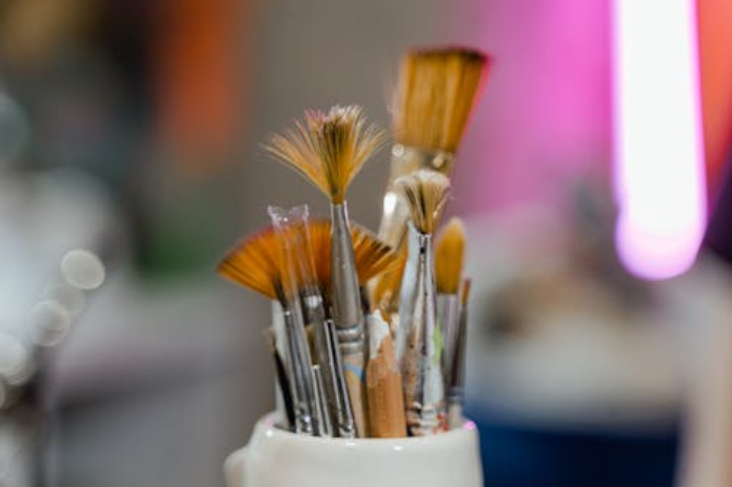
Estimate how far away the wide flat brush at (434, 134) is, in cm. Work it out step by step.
Edges: (452, 46), (386, 244)
True size across the line of sight ≈ 7.1 cm
Size in the image = √((452 − 386)² + (244 − 46)²) = 209 px
Focal length ≈ 1750 px
Depth = focal length × true size ÷ size in the image = 1750 × 7.1 ÷ 209 = 59.4 cm
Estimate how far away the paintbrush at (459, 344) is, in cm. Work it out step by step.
Edges: (463, 281), (454, 427)
True size across the line of sight ≈ 4.9 cm
Size in the image = √((463 − 454)² + (427 − 281)²) = 146 px
Depth = focal length × true size ÷ size in the image = 1750 × 4.9 ÷ 146 = 58.7 cm
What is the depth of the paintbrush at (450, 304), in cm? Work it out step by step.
Edges: (450, 218), (449, 389)
True size across the line of sight ≈ 5.7 cm
Size in the image = √((450 − 449)² + (389 − 218)²) = 171 px
Depth = focal length × true size ÷ size in the image = 1750 × 5.7 ÷ 171 = 58.3 cm
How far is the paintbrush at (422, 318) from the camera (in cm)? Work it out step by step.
Edges: (422, 169), (422, 435)
True size across the line of sight ≈ 8.6 cm
Size in the image = 435 − 169 = 266 px
Depth = focal length × true size ÷ size in the image = 1750 × 8.6 ÷ 266 = 56.6 cm
